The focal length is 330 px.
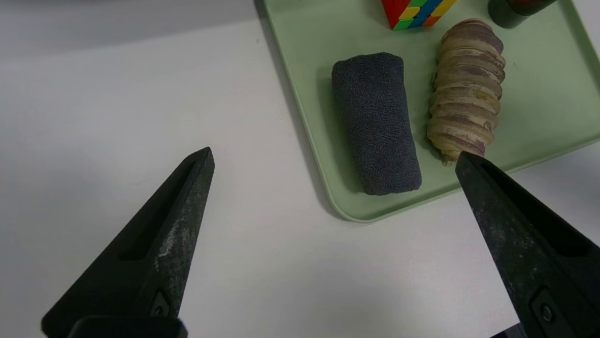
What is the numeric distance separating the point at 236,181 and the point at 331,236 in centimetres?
9.9

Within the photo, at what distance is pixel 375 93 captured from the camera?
0.923ft

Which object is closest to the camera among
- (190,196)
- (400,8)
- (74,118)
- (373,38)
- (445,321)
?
(190,196)

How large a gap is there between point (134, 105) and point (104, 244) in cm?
12.0

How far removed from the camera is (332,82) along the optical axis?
0.305 metres

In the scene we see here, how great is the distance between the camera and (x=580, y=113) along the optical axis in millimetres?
377

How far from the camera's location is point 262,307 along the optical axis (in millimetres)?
276

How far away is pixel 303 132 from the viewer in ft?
1.030

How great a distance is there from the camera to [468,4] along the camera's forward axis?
0.381 m

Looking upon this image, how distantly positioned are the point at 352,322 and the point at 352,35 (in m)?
0.281

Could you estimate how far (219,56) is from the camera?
1.033 feet

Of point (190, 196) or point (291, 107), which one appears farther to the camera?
point (291, 107)

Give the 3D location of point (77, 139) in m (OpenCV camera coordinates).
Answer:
(-0.187, -0.025, 0.277)

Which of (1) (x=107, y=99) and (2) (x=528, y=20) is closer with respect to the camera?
(1) (x=107, y=99)

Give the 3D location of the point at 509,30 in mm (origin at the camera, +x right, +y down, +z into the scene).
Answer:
(253, -167, 384)

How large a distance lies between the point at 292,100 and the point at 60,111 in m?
0.200

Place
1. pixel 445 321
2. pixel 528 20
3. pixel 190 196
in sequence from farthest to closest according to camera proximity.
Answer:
1. pixel 528 20
2. pixel 445 321
3. pixel 190 196

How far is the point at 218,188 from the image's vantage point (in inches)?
11.39

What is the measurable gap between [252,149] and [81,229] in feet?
0.498

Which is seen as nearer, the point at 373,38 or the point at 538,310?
the point at 538,310

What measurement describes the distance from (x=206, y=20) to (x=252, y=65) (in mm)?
63

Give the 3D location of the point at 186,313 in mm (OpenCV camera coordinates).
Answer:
(-92, 117, 264)

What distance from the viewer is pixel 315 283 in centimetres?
28.7
